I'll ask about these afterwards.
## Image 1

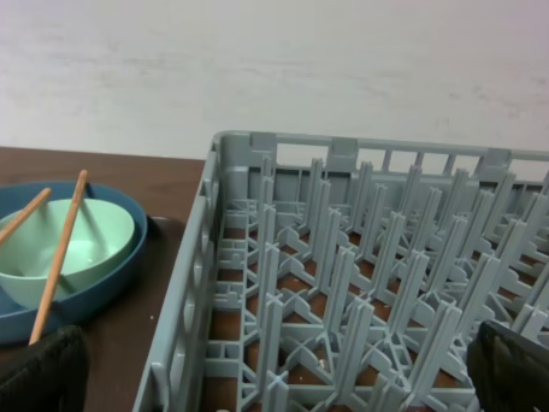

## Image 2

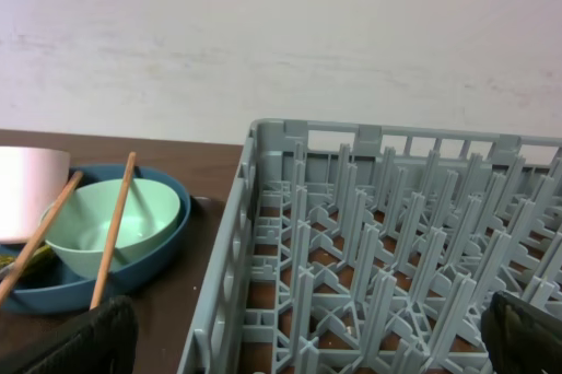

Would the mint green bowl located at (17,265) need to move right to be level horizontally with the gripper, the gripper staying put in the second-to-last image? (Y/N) Y
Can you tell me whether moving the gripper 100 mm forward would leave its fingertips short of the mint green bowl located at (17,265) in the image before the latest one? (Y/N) Y
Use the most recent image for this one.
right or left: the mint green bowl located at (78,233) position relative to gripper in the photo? left
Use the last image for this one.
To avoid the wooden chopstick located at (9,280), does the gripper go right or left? right
